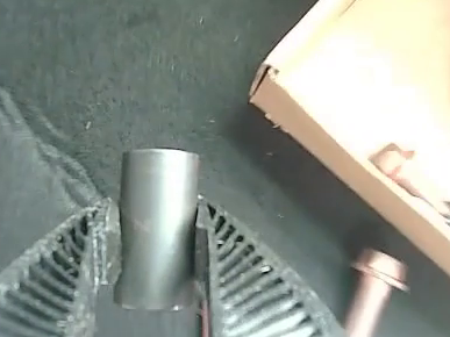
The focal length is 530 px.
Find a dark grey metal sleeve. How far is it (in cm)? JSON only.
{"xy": [158, 236], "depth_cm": 12.5}
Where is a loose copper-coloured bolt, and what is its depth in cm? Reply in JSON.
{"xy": [373, 300], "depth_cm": 21.1}
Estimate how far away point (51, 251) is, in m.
0.11
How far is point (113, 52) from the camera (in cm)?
24.3
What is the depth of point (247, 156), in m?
0.23
